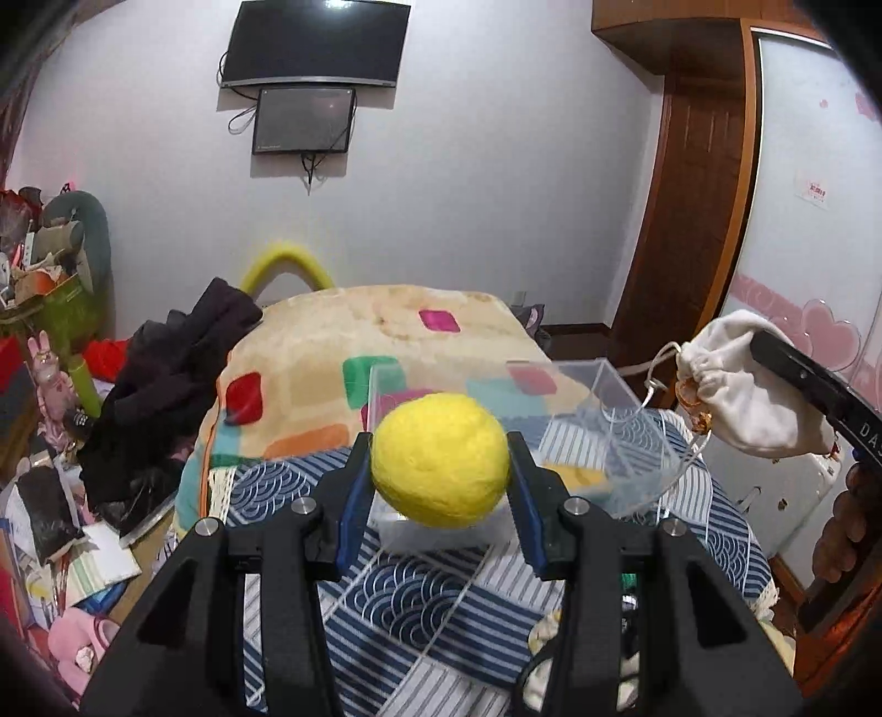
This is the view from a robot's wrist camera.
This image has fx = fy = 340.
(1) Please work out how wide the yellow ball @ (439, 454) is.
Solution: 4.2 centimeters
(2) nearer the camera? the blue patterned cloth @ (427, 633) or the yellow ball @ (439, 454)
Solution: the yellow ball
